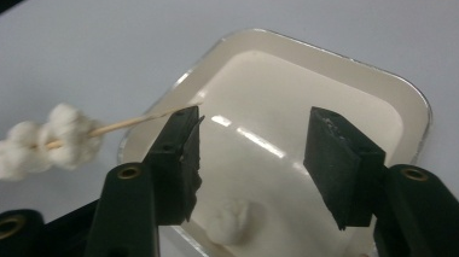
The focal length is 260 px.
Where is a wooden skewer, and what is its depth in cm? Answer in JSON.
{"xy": [97, 132], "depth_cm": 10.4}
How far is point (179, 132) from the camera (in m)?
0.081
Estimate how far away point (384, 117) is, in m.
0.168
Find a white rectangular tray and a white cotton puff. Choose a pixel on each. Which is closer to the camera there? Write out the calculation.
White rectangular tray: pixel (265, 75), depth ≈ 20.5 cm
White cotton puff: pixel (227, 225), depth ≈ 14.8 cm
Comparison: 14.8 < 20.5
Answer: white cotton puff
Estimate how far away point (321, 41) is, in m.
0.218
